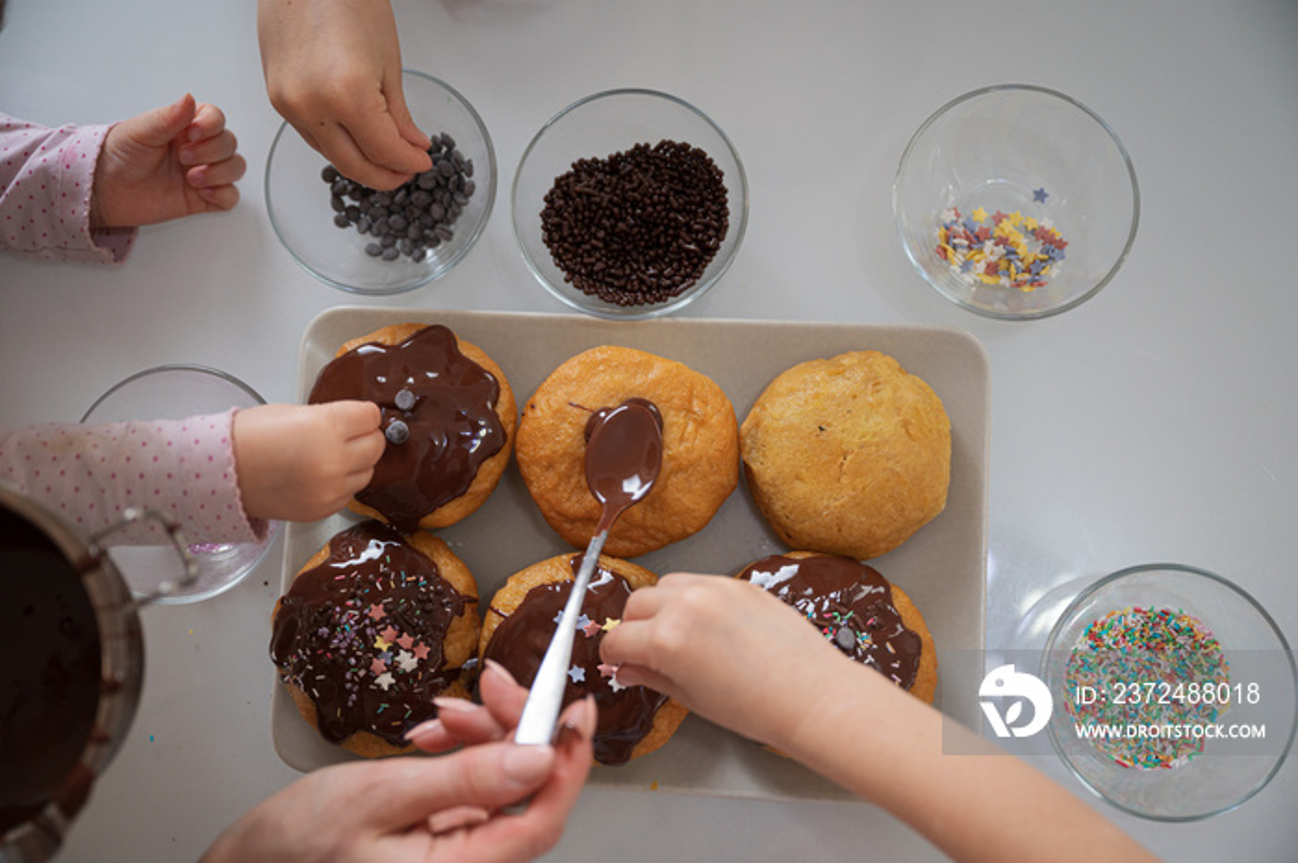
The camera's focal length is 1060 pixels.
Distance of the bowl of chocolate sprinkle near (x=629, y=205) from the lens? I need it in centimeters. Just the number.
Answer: 44.0
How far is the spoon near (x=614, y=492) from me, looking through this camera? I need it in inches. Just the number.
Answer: 16.7
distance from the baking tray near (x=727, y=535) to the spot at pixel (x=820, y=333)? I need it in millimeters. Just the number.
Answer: 96
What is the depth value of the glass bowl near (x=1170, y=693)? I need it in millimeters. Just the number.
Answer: 440
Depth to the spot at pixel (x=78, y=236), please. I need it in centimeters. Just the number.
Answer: 45.6
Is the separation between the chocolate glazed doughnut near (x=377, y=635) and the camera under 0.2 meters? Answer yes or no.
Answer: no
